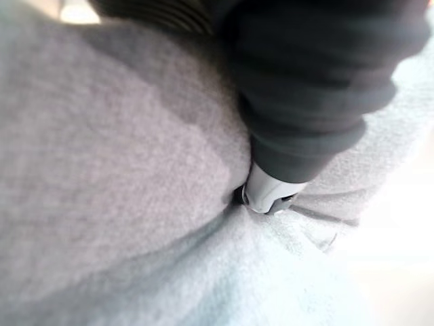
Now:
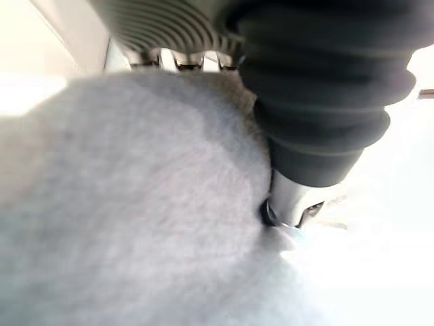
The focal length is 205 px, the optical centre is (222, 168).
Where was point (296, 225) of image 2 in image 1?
on the gripper
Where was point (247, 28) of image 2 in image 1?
on the gripper
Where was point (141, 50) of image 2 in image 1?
out of view
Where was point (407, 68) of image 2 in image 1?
on the gripper
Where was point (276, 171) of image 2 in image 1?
on the gripper
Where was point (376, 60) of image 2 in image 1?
on the gripper
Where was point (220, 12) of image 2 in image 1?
on the gripper
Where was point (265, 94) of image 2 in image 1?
on the gripper
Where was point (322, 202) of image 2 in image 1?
on the gripper
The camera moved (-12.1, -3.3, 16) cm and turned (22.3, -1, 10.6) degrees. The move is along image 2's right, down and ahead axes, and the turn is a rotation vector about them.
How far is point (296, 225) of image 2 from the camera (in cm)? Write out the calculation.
In image 1: it moves with the camera, so can't triangulate
Depth by eye: about 9.9 cm
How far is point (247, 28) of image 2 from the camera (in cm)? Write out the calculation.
In image 1: it moves with the camera, so can't triangulate
Depth by eye: about 5.4 cm
